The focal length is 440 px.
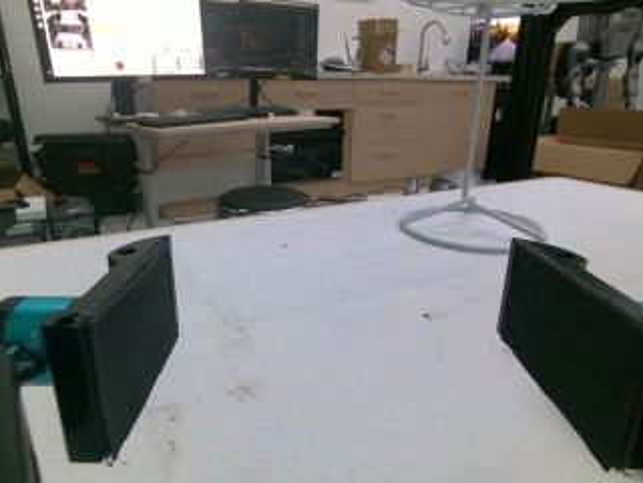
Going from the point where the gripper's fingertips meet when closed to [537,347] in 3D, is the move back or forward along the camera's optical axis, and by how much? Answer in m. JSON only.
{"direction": "back", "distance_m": 0.025}

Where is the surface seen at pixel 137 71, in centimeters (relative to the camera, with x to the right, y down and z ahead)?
(-68.0, -62.7, 156.7)

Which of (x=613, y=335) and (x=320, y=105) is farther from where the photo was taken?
(x=320, y=105)

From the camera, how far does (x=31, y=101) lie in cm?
253.2

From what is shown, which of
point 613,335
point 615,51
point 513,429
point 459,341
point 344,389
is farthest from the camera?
point 615,51

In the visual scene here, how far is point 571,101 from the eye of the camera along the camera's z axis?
3.286 meters

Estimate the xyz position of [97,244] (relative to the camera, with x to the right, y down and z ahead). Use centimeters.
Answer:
(-20.6, 0.3, 38.7)

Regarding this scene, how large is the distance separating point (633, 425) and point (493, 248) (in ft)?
1.109

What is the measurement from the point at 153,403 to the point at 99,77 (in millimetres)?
1606

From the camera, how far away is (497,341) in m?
0.256

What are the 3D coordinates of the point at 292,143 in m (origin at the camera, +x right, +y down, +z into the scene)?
(-0.194, -0.633, 2.830)

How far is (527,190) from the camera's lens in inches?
24.24

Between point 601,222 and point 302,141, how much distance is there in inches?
99.67

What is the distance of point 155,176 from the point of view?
1.766 m

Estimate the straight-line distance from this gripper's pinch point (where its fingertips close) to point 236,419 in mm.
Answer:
111

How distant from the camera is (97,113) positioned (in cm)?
269.5

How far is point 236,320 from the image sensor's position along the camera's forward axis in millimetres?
268

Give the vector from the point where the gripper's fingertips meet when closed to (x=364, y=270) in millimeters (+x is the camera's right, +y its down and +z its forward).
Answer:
(31, 16, 234)

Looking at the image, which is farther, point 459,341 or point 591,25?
point 591,25

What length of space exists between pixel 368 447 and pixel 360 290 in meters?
0.145

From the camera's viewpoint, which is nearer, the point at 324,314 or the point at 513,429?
the point at 513,429

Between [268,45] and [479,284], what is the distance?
1.828m

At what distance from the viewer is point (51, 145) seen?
2260 mm

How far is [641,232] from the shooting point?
0.451 m

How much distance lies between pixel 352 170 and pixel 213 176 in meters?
1.421

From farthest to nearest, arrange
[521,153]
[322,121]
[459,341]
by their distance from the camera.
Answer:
[322,121]
[521,153]
[459,341]

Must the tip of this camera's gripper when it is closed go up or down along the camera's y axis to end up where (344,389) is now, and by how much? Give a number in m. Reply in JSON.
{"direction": "down", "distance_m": 0.064}
